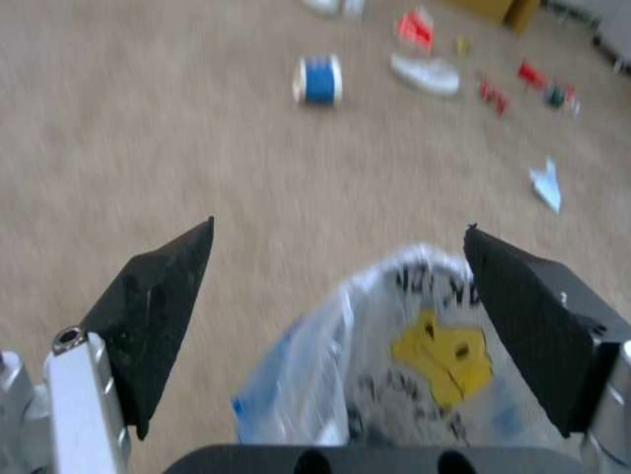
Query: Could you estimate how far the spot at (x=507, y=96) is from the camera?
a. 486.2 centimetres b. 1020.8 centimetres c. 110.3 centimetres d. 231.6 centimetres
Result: c
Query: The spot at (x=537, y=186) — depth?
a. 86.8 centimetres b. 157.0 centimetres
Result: a
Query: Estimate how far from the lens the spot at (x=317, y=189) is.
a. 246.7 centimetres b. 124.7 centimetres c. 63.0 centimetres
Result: c
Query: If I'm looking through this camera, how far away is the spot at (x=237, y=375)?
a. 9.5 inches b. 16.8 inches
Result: b
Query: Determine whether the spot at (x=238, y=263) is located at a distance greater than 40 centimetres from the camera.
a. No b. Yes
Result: b
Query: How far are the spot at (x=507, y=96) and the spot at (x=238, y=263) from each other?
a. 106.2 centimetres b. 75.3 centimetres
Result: a
